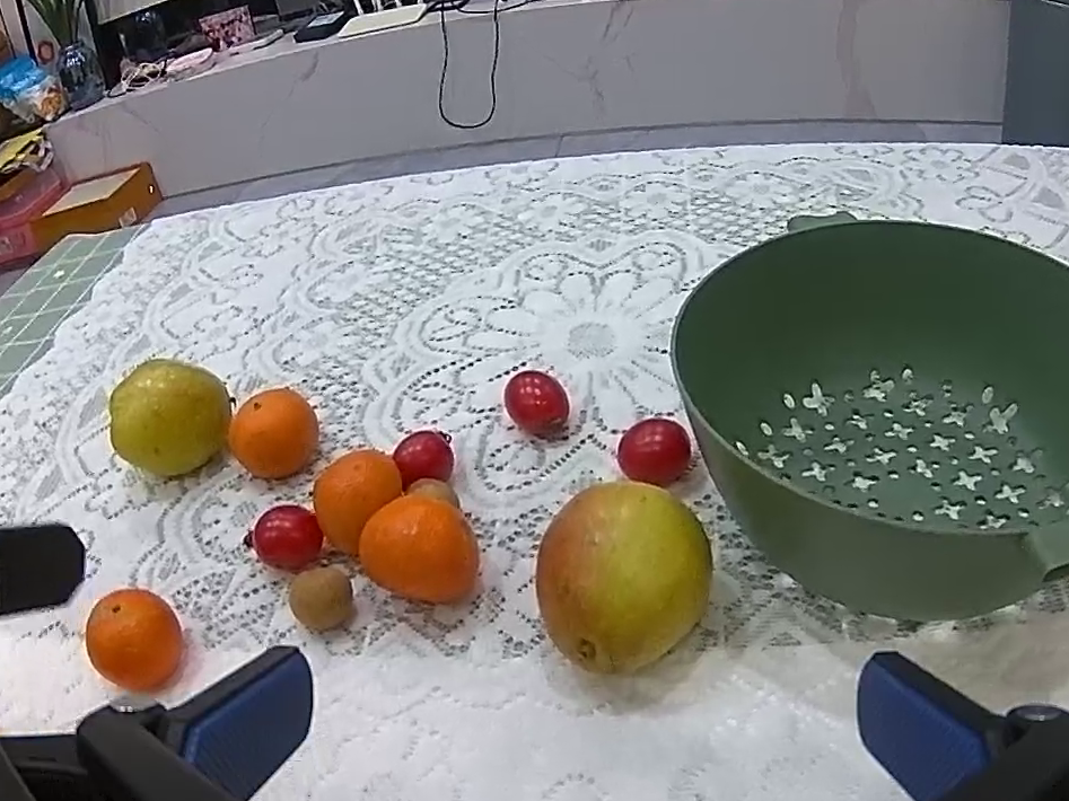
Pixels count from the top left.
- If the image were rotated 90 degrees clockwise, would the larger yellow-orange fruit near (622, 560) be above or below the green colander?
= above
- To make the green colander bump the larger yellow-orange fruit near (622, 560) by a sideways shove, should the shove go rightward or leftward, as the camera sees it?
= leftward
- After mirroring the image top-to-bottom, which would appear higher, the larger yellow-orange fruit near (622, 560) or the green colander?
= the larger yellow-orange fruit
